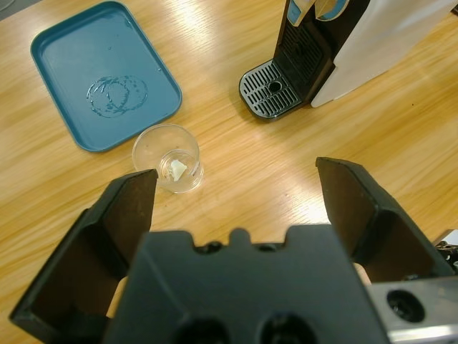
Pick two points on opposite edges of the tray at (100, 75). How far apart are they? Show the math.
Physical size ≈ 17.3 cm
Edges: (54, 102), (153, 48)
Size in the image = √((153 - 54)² + (102 - 48)²) = 113 px
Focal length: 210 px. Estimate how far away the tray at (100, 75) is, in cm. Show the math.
Depth = focal length · physical size / size in the image = 210 · 17.3 / 113 = 32.2 cm
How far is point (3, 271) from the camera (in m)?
0.277
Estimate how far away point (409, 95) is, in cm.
36.1
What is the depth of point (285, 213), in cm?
31.4
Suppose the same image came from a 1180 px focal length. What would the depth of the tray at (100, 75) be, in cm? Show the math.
Depth = focal length · physical size / size in the image = 1180 · 17.3 / 113 = 180.7 cm
